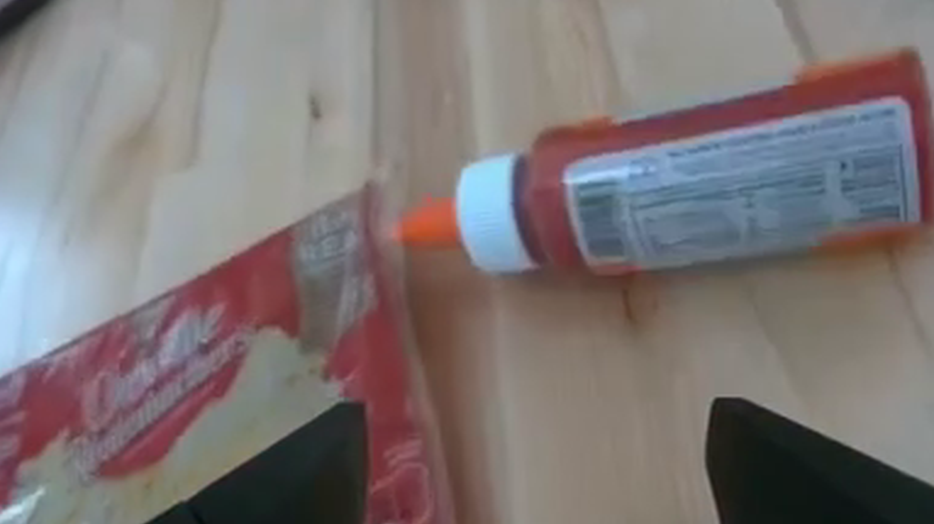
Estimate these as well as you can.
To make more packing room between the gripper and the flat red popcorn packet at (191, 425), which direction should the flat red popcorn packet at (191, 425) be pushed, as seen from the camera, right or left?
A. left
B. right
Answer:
A
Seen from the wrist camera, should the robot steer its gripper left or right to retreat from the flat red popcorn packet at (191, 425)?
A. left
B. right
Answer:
B
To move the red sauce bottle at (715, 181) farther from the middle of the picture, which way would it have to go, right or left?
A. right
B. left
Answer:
A
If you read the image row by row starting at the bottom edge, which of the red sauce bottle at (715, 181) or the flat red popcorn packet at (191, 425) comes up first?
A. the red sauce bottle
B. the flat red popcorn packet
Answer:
B
